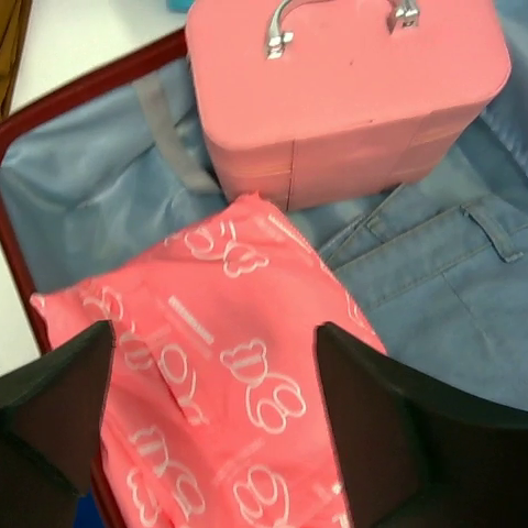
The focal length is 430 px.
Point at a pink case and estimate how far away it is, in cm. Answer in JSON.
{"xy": [347, 110], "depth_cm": 25.9}
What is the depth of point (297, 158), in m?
0.296
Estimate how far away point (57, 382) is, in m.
0.102
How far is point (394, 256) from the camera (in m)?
0.354
